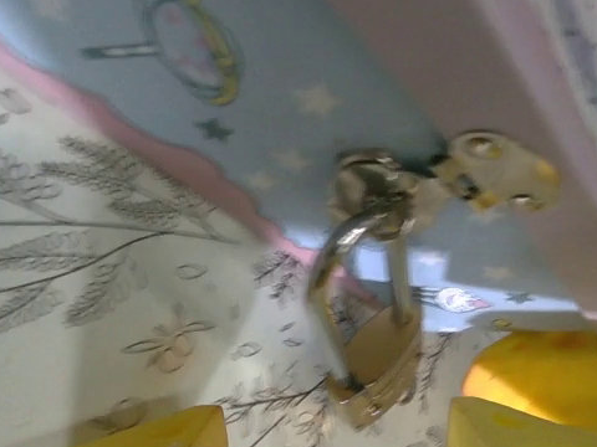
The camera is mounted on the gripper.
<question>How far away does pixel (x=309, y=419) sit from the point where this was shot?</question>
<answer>Close to 12.3 centimetres.</answer>
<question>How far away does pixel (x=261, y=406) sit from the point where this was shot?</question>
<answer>Close to 11.3 centimetres.</answer>
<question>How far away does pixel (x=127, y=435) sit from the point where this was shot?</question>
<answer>Close to 7.8 centimetres.</answer>
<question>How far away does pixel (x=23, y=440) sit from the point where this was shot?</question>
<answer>Close to 7.9 centimetres.</answer>
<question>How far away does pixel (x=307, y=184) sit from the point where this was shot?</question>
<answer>Close to 9.8 centimetres.</answer>
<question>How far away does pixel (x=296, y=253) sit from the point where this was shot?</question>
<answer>Close to 12.6 centimetres.</answer>
